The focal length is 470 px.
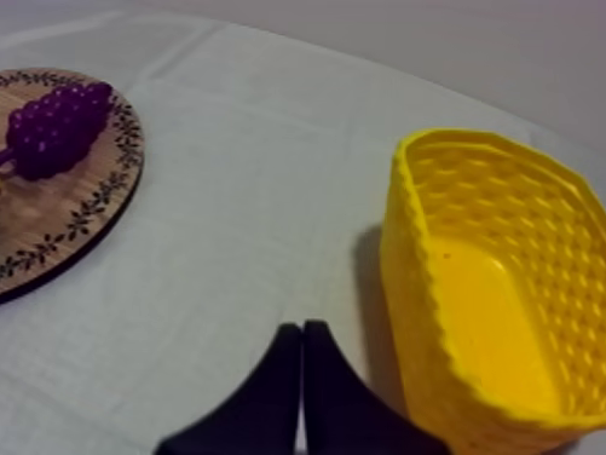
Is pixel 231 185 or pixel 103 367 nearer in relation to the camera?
pixel 103 367

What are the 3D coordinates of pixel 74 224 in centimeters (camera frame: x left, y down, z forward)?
(16.7, -0.2, 31.5)

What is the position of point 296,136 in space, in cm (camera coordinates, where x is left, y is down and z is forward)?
(0.6, -9.0, 46.1)

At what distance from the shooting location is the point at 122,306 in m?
0.292

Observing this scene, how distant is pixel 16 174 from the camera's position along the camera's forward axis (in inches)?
13.46

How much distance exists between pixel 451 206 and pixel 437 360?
19.7 cm

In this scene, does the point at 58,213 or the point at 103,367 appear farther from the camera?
the point at 58,213

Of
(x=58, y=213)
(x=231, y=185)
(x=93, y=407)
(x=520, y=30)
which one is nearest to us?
(x=93, y=407)

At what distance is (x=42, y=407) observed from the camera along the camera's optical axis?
230mm

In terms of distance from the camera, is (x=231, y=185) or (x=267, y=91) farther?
(x=267, y=91)

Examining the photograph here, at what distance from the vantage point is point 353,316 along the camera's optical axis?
0.327 meters

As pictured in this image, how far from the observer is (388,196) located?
11.69 inches

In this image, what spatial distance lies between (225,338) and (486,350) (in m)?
0.192

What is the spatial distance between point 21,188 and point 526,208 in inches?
16.55

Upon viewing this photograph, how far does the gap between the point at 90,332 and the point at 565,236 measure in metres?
0.362

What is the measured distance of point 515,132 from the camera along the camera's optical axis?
584mm

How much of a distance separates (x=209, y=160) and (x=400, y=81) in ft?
1.024

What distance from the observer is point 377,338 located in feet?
1.047

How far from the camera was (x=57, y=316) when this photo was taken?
0.899 ft

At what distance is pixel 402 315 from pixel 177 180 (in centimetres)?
21.8

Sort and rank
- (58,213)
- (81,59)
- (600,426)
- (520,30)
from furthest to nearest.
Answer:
(520,30)
(81,59)
(58,213)
(600,426)

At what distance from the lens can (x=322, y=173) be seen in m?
0.427

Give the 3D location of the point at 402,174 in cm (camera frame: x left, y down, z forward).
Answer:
(-5.8, -3.1, 27.1)
